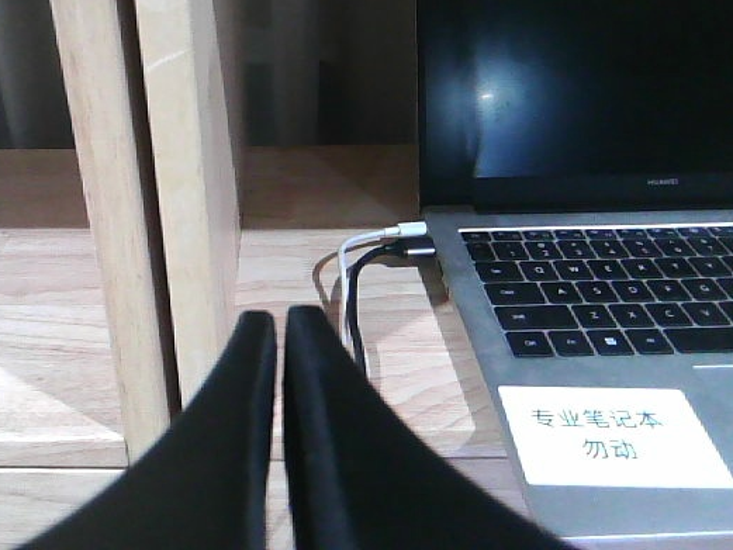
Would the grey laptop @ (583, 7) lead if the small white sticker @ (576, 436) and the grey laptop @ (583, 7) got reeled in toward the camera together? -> No.
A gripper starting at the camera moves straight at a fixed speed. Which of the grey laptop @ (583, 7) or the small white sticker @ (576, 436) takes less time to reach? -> The small white sticker.
